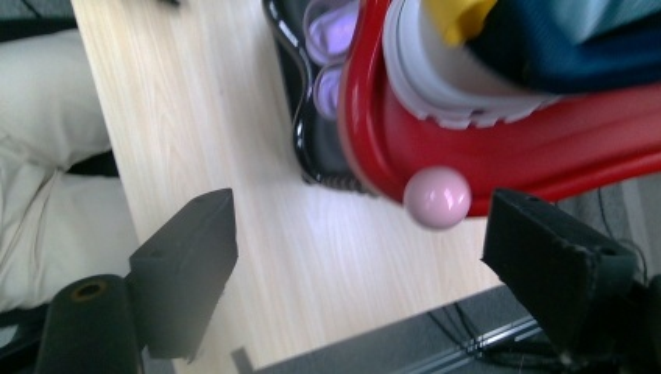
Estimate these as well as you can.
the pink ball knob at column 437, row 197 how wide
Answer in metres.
0.03 m
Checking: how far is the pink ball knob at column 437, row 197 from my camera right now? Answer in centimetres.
16 cm
